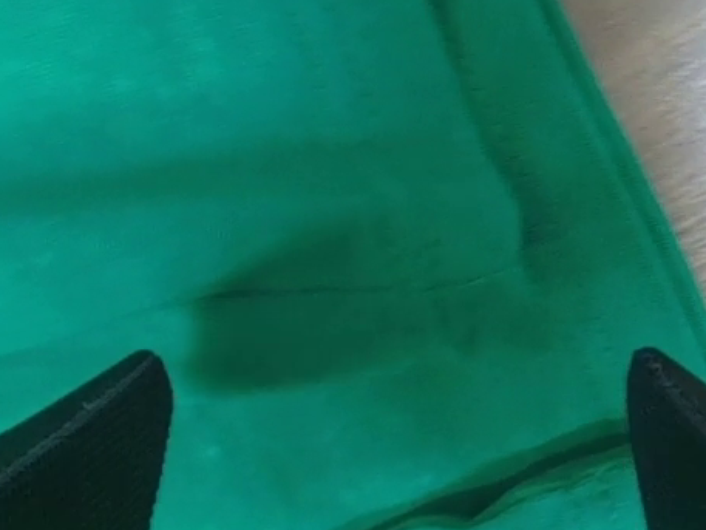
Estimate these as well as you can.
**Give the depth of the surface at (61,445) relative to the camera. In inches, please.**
4.3 inches from the camera.

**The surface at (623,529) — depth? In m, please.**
Its depth is about 0.184 metres.

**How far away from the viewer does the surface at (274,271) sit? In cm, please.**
Somewhere near 17.3 centimetres.

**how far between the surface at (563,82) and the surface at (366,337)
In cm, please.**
My estimate is 5.6 centimetres.

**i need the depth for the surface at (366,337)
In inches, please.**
The surface at (366,337) sits about 6.9 inches away.

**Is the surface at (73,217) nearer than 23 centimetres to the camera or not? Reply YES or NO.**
YES

